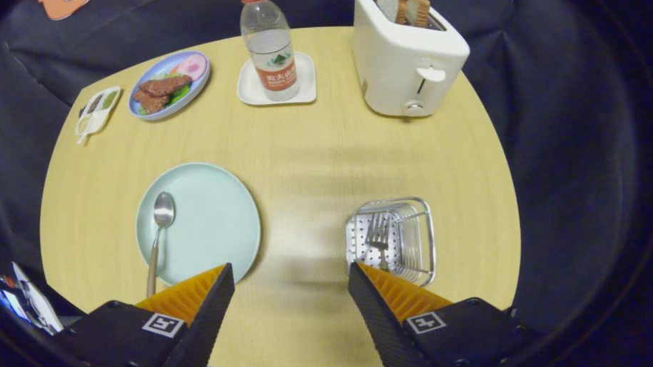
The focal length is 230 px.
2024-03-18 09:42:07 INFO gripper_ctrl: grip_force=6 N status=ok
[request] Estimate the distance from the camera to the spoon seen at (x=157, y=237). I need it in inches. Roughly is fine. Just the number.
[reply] 10
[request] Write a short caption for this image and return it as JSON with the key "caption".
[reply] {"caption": "Robot grippers over a table with tableware, food and a toaster"}
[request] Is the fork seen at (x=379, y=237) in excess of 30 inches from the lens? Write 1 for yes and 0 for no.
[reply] 0
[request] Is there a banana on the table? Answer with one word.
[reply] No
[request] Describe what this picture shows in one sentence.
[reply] Two grippers reach over a light wooden table set with a pale green plate holding a spoon, a wire basket with a fork in it, a plate of food, a bottle and a white toaster.
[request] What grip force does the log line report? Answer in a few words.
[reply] 6 N
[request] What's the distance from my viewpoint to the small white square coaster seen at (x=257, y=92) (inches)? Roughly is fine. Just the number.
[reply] 15
